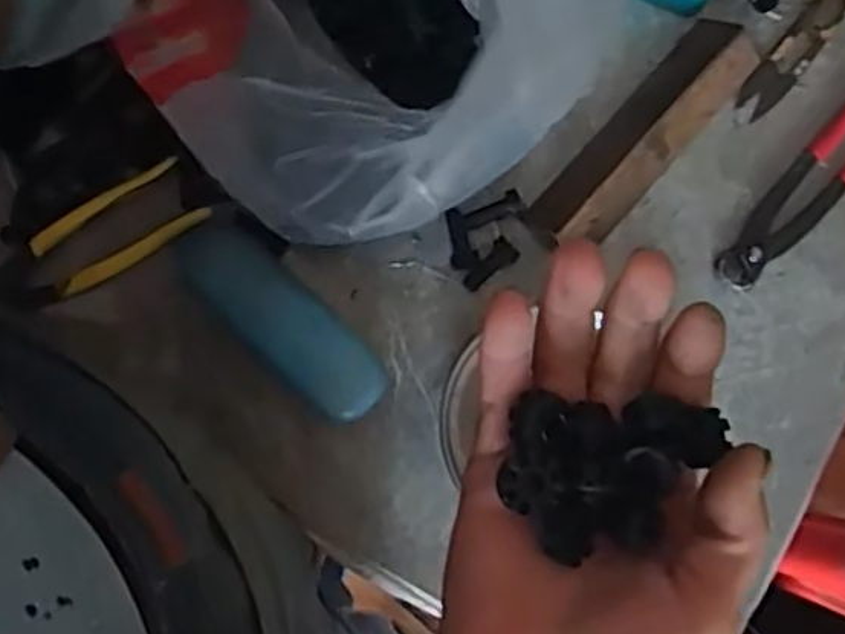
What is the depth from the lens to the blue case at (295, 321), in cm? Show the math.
Opposite edges: (192, 231), (371, 411)
True span across the view ≈ 15.6 cm
Apparent span = √((371 - 192)² + (411 - 231)²) = 254 px
Focal length ≈ 880 px
Distance from the camera = focal length · true span / apparent span = 880 · 15.6 / 254 = 54.0 cm
